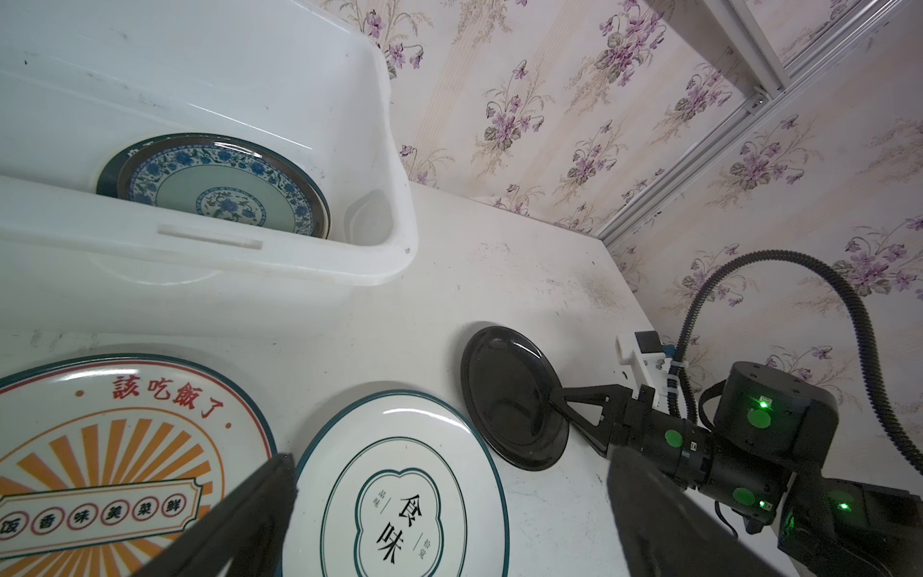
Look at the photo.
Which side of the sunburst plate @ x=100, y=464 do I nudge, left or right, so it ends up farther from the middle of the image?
Right.
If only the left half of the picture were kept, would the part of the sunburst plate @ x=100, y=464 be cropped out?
No.
